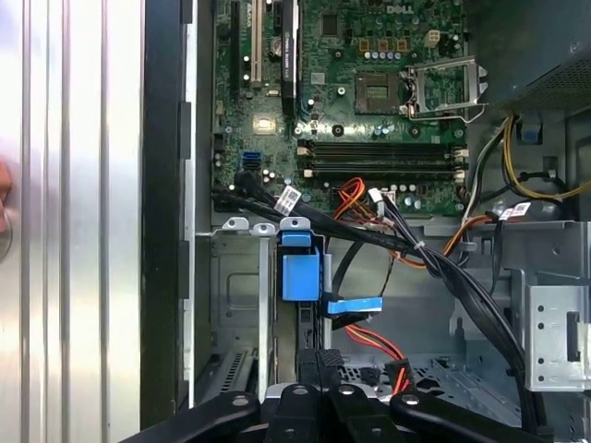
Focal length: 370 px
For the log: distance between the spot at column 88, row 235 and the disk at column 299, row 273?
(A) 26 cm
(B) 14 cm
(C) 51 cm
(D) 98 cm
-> A
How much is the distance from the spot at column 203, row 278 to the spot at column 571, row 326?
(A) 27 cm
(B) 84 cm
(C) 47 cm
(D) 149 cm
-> A
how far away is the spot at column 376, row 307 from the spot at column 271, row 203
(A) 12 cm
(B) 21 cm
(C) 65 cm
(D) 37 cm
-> A
